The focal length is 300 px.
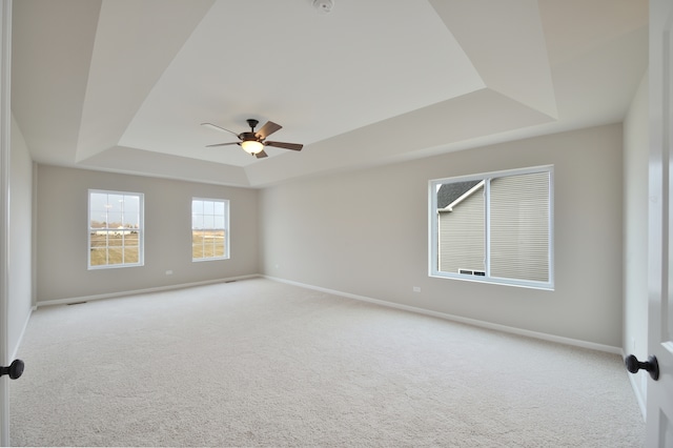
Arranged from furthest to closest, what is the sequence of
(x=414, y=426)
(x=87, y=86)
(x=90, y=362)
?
(x=90, y=362) > (x=87, y=86) > (x=414, y=426)

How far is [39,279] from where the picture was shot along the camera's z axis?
5176mm

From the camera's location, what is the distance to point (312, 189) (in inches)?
260

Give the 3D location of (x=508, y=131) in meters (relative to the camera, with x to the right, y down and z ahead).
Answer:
(2.00, -1.07, 3.54)

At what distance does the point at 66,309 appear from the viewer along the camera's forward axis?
16.3 feet

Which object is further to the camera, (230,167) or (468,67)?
(230,167)

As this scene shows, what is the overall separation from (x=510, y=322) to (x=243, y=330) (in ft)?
11.4

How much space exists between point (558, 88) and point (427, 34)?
1256mm

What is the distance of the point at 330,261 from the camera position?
20.5ft

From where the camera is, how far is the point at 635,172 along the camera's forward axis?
265 centimetres

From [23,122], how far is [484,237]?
5.70 meters

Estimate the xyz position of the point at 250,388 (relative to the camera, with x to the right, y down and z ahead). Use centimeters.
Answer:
(-73, 140, 258)

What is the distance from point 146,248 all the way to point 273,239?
275cm

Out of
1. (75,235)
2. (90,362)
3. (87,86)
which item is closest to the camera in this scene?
(87,86)

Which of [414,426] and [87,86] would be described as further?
[87,86]

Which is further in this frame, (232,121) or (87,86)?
(232,121)

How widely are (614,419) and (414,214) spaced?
3.26 metres

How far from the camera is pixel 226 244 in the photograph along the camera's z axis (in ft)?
25.5

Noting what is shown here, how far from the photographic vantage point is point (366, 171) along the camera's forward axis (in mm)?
5570

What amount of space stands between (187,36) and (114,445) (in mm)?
2726

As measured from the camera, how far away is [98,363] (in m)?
3.04

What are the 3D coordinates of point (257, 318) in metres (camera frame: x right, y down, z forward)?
(-1.19, 1.41, 4.56)

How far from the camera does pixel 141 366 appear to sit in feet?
9.73
